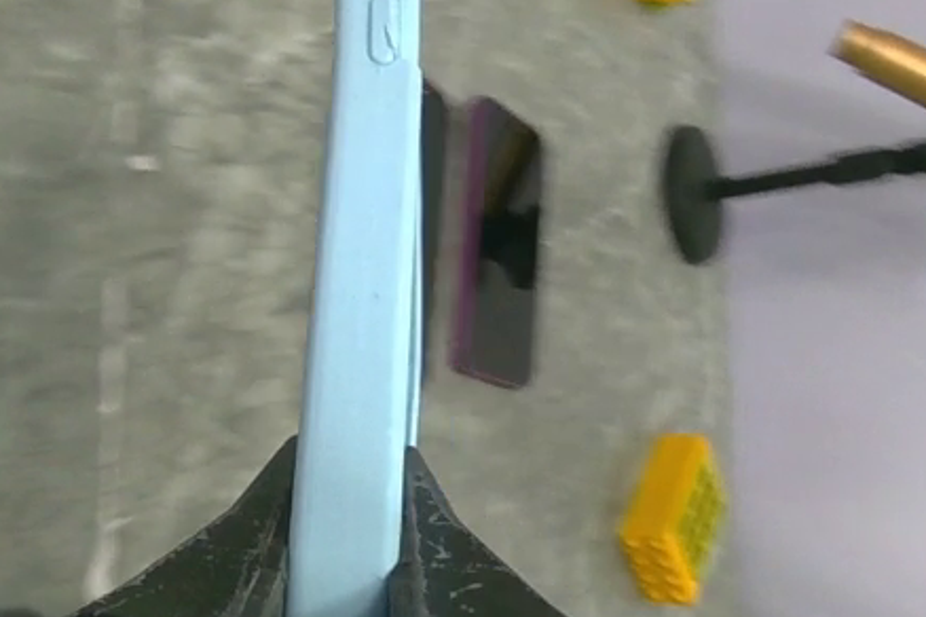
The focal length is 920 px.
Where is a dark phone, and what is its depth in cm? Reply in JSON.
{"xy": [502, 233], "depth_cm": 48.1}
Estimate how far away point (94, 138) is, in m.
0.298
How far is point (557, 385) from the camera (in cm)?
53.1
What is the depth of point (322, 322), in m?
0.106
